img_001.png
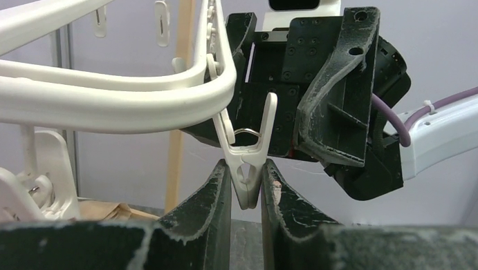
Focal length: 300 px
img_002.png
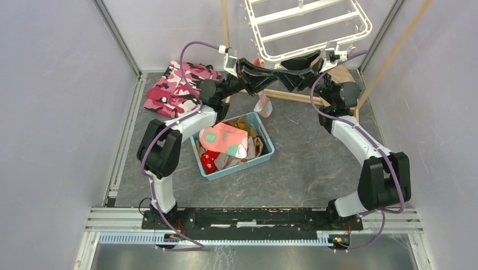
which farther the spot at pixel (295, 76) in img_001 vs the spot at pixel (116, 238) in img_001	spot at pixel (295, 76) in img_001
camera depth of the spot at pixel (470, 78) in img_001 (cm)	63
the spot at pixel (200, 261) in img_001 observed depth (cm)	5
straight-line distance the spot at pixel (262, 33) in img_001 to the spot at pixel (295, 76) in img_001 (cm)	5
